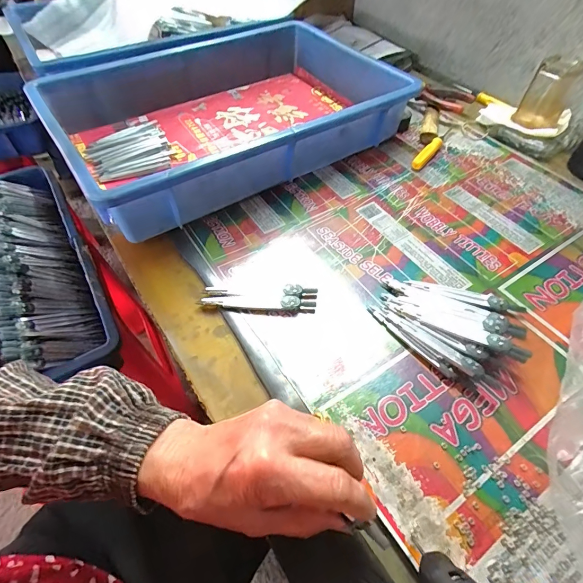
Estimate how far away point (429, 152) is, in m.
0.501
